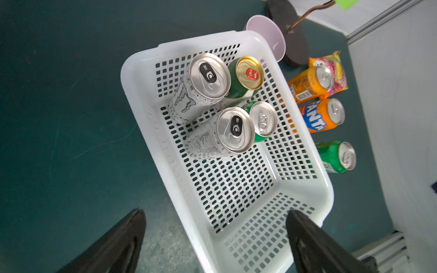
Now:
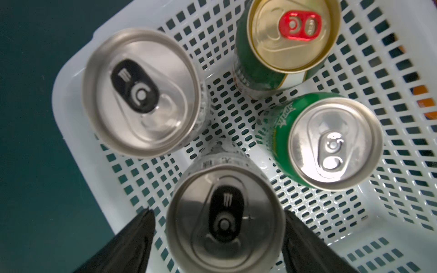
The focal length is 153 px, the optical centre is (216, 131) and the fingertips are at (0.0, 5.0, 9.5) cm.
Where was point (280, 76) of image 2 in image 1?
[245, 90]
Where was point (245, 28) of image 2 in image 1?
[234, 68]
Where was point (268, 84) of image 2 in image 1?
[239, 94]
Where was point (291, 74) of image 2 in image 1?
[250, 90]
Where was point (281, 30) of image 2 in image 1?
[246, 73]
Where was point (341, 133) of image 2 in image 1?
[264, 115]
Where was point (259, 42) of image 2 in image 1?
[239, 75]
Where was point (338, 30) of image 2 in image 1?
[263, 80]
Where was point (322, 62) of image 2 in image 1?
[258, 89]
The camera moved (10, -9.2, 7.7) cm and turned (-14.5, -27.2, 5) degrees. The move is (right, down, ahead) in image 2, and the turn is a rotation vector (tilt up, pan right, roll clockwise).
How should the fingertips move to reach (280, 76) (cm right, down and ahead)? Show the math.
Same point in image 1: (245, 90)
Lens distortion: small
With the camera's turn undone = (245, 90) rotated by (14.5, 27.2, -5) degrees = (339, 18)
Parallax in x = 339 - 280 = 59 px
Pixels from centre = 339 - 216 = 123 px
Depth = (focal length * move right - pixels from centre * move ahead) / parallax = (153 * 10 - 123 * 7.7) / 59 = (1530 - 947.1) / 59 = 582.9 / 59 = 9.9 cm
Right of the camera ~ 4.1 cm
Down from the camera ~ -3.3 cm
Offset = (right, down, depth) - fingertips = (4.1, -3.3, 9.9) - (0.0, 5.0, 9.5) = (4.1, -8.3, 0.4) cm
Would the fingertips close on that exact spot? no
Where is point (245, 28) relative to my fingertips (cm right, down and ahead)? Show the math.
Same point in image 1: (234, 68)
Lens distortion: small
With the camera's turn undone = (234, 68) rotated by (14.5, 27.2, -5) degrees = (320, -11)
Parallax in x = 320 - 245 = 75 px
Pixels from centre = 320 - 216 = 104 px
Depth = (focal length * move right - pixels from centre * move ahead) / parallax = (153 * 10 - 104 * 7.7) / 75 = (1530 - 800.8) / 75 = 729.2 / 75 = 9.7 cm
Right of the camera ~ 1.8 cm
Down from the camera ~ -6.2 cm
Offset = (right, down, depth) - fingertips = (1.8, -6.2, 9.7) - (0.0, 5.0, 9.5) = (1.8, -11.2, 0.2) cm
Would the fingertips close on that exact spot? no
